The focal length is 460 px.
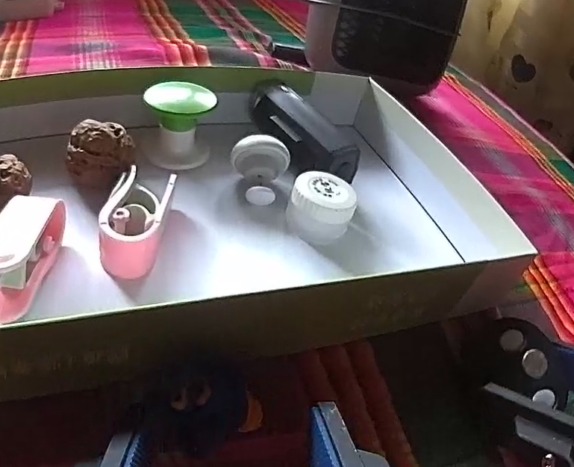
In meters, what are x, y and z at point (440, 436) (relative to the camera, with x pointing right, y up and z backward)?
(0.053, -0.065, -0.137)

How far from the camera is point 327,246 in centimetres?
18.9

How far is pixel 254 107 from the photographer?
0.765 feet

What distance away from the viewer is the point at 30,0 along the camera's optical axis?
13.06 inches

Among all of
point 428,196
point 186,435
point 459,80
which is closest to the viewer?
point 186,435

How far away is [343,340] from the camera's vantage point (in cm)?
15.1

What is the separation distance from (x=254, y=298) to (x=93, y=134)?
0.101 meters

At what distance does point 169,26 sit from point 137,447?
1.198 ft

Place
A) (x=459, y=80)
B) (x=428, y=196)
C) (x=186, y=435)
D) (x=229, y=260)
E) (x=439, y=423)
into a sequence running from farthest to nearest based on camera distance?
(x=459, y=80) > (x=428, y=196) > (x=229, y=260) > (x=439, y=423) > (x=186, y=435)

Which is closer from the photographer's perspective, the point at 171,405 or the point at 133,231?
the point at 171,405

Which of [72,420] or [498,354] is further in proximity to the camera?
[498,354]

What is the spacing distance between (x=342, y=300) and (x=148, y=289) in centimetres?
6.6

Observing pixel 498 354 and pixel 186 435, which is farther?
pixel 498 354

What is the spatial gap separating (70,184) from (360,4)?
0.752 feet

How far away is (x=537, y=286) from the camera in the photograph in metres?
0.215

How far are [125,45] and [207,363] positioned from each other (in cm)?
27.7

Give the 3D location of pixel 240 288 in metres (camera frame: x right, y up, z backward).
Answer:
(-0.016, -0.019, -0.161)

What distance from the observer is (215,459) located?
0.114 m

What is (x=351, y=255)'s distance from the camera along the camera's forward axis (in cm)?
18.9

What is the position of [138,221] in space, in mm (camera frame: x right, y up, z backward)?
(-53, 5, -160)

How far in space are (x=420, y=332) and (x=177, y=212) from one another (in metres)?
0.107

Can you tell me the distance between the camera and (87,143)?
165 millimetres

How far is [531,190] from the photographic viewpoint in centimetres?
29.7
